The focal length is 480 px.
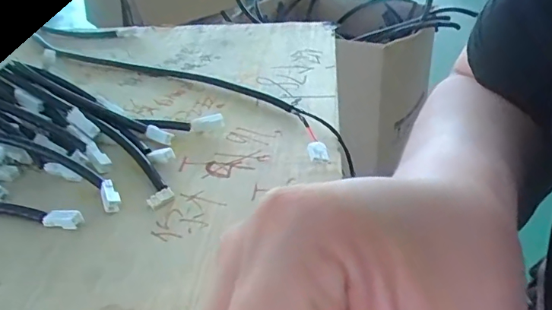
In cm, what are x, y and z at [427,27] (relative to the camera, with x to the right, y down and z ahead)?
(40.4, -33.9, 128.2)

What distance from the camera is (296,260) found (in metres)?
0.10

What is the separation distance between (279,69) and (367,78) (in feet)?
2.16

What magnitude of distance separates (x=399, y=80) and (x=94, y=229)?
3.511 ft

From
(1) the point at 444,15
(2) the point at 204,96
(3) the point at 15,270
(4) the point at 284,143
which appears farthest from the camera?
(1) the point at 444,15

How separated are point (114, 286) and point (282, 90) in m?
0.28

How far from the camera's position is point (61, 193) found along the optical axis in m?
0.38

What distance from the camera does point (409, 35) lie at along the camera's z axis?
1241 mm

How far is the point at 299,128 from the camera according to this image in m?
0.43

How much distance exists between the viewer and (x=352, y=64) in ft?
3.68

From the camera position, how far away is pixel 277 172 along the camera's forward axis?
382 mm

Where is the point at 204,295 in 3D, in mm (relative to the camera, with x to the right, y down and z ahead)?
(-43, 84, 287)

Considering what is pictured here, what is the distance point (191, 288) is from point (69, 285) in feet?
0.26

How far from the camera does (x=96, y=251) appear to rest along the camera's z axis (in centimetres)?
32.1

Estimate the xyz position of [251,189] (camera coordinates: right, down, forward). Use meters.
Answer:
(-0.019, 0.026, 0.364)

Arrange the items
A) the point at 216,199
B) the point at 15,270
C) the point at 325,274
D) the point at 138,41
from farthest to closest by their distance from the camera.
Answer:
1. the point at 138,41
2. the point at 216,199
3. the point at 15,270
4. the point at 325,274

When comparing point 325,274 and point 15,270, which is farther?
point 15,270

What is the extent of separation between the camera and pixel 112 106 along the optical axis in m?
0.46

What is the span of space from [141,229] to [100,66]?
1.045 feet

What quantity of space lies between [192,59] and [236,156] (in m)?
0.22

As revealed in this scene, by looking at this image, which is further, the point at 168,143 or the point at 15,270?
the point at 168,143

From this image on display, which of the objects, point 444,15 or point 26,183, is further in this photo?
point 444,15

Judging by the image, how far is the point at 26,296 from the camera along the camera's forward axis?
29.5 centimetres
